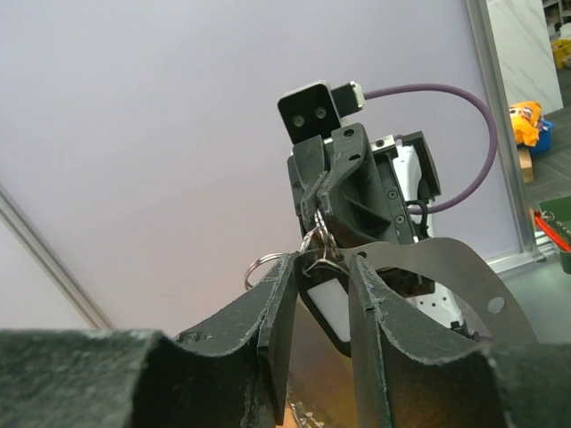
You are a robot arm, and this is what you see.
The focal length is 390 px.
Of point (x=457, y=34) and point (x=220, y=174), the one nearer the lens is point (x=457, y=34).
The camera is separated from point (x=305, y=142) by 273 mm.
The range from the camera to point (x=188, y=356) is 41 mm.
